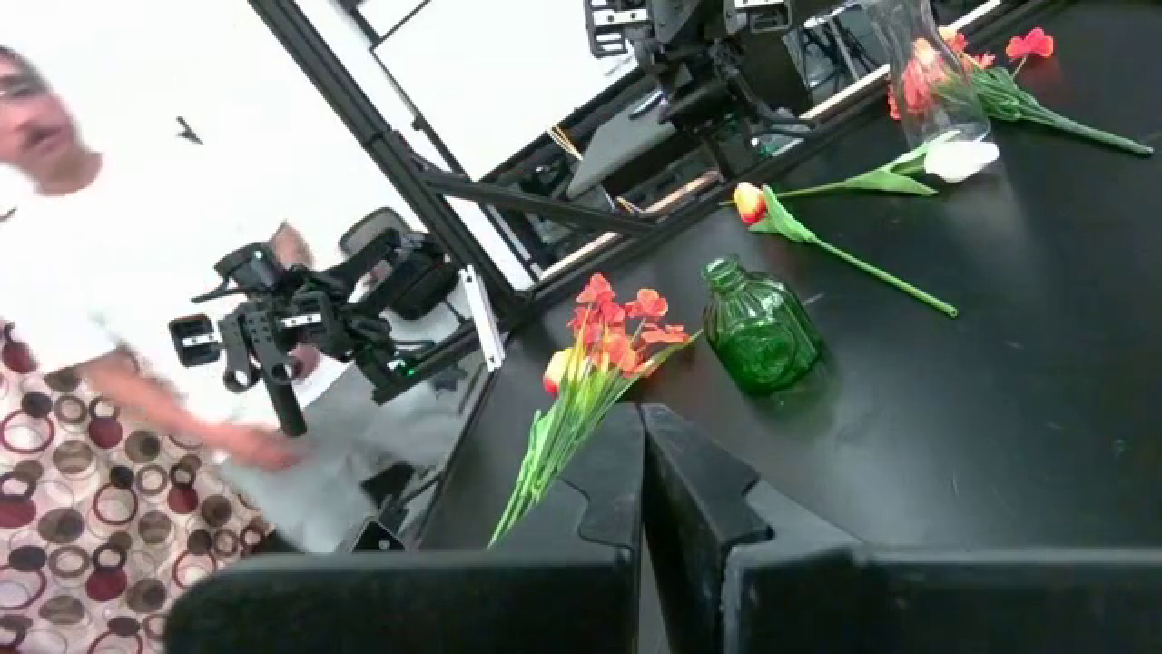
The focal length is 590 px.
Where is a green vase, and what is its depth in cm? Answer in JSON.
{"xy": [765, 338], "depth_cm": 36.1}
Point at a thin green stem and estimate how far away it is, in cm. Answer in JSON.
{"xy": [868, 269], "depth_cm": 41.8}
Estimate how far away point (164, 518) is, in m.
1.894
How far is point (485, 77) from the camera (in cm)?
310.8
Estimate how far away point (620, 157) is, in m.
1.041
